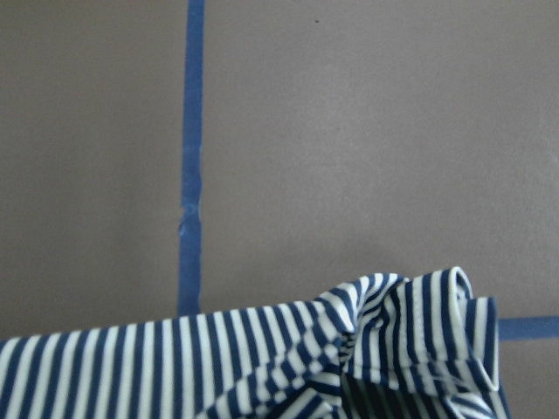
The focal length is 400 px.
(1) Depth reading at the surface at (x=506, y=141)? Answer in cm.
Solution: 23.2
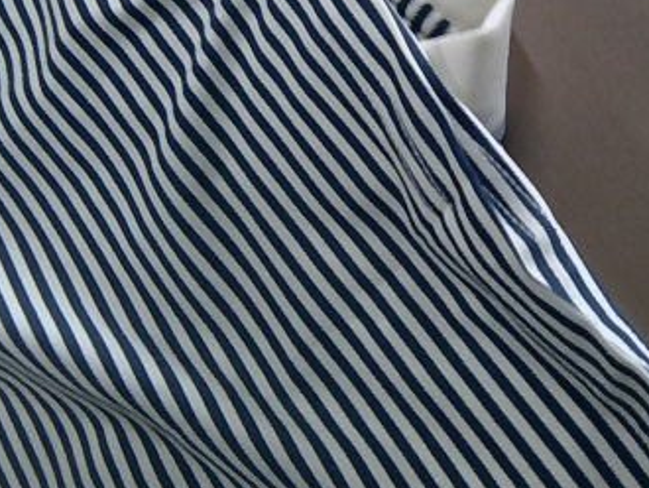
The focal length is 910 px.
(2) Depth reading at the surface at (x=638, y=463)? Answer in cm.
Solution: 22.1
